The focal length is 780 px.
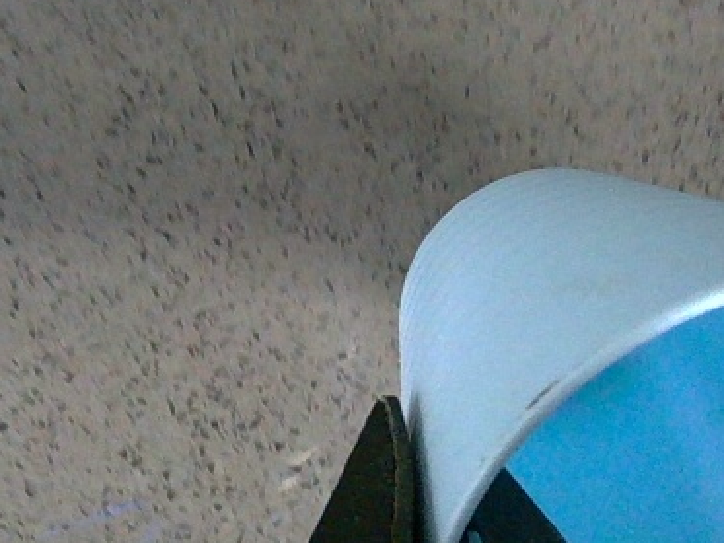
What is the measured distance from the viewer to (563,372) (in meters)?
0.07

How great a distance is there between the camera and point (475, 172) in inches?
8.10

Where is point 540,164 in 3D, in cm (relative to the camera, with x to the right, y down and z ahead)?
(4.7, -2.9, 20.9)

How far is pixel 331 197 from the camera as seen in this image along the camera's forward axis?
20.0cm

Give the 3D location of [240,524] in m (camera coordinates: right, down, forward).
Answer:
(-0.031, 0.064, 0.196)

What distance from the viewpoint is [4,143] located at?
18.9 centimetres

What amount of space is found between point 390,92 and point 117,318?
0.09 metres

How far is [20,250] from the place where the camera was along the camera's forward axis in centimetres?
18.9

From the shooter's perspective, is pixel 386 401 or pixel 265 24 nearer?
pixel 386 401

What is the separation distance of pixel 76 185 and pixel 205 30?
51mm

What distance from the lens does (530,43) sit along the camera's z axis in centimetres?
20.9

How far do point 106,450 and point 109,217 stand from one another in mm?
58

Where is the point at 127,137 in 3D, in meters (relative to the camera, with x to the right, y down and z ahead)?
(-0.059, -0.034, 0.193)

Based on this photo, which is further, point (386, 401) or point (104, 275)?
point (104, 275)

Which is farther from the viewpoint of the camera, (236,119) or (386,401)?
(236,119)

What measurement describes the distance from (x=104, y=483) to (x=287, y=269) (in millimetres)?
70

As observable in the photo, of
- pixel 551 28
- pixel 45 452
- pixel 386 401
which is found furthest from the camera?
pixel 551 28

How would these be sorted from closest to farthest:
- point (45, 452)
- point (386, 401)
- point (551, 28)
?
point (386, 401) < point (45, 452) < point (551, 28)

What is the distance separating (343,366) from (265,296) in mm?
27

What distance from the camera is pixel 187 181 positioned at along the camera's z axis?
0.640 ft

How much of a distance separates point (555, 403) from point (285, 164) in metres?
0.14

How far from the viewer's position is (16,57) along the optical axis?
0.621 ft

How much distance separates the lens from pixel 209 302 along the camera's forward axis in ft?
0.64
